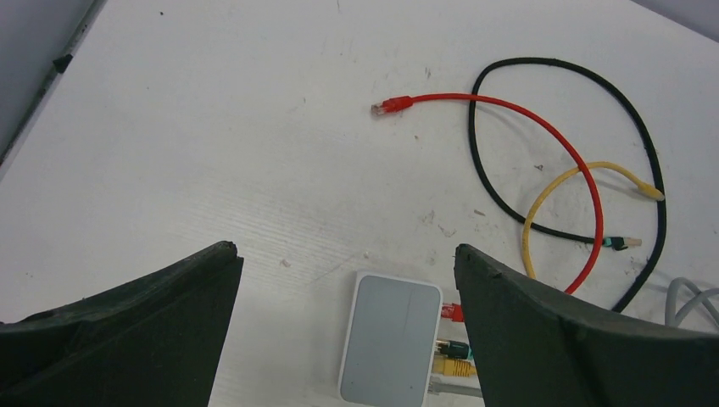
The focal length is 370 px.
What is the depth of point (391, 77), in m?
0.376
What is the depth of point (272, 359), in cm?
29.7
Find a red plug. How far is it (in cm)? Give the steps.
Pixel: (398, 103)
Opposite edges: (372, 112), (412, 98)
Size in the image = √((412 - 372)² + (112 - 98)²) = 42 px
True size ≈ 4.4 cm
Distance from the camera = focal length × true size / size in the image = 370 × 4.4 / 42 = 38.8 cm
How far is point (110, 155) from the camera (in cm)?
30.2
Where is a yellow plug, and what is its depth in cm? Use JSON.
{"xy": [458, 368], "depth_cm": 29.0}
